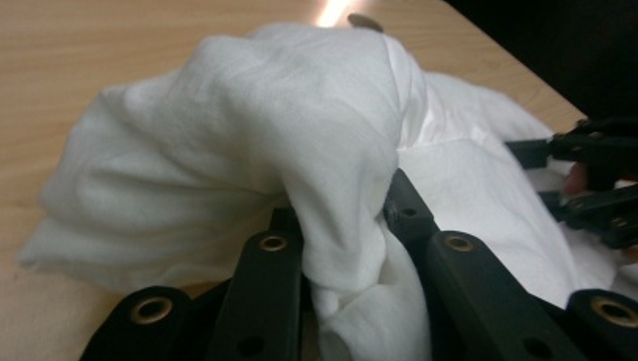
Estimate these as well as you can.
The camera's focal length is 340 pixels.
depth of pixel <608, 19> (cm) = 96
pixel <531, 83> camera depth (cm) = 49
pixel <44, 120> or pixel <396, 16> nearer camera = pixel <44, 120>
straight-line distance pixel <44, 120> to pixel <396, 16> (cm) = 45
